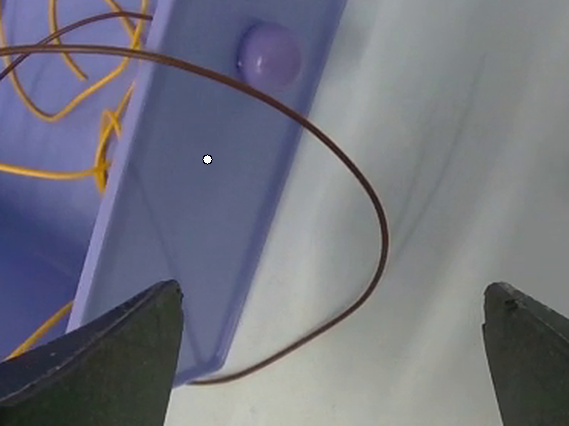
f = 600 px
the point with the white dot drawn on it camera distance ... 0.171m.
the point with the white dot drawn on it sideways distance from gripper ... Left: 0.035m.
